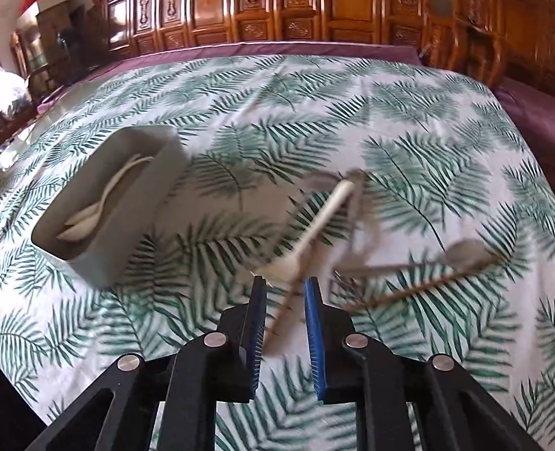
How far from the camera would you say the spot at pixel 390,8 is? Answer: 868 millimetres.
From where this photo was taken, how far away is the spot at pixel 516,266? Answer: 209 millimetres.
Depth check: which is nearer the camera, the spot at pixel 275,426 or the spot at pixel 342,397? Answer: The spot at pixel 342,397.
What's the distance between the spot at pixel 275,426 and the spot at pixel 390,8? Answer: 1364 millimetres.
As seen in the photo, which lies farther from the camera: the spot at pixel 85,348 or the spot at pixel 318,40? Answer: The spot at pixel 318,40.
